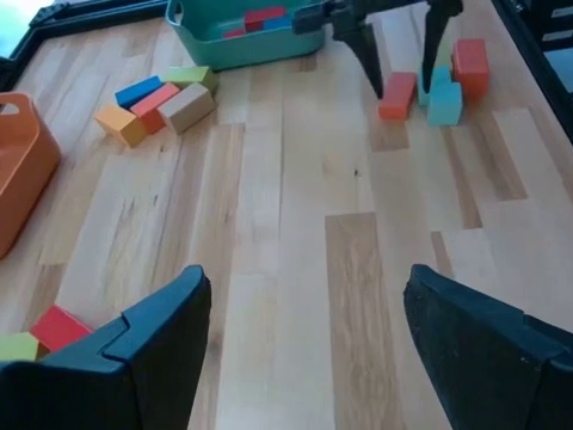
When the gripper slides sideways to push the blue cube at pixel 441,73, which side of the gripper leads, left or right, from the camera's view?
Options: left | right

right

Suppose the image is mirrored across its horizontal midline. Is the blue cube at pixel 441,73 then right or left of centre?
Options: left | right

right

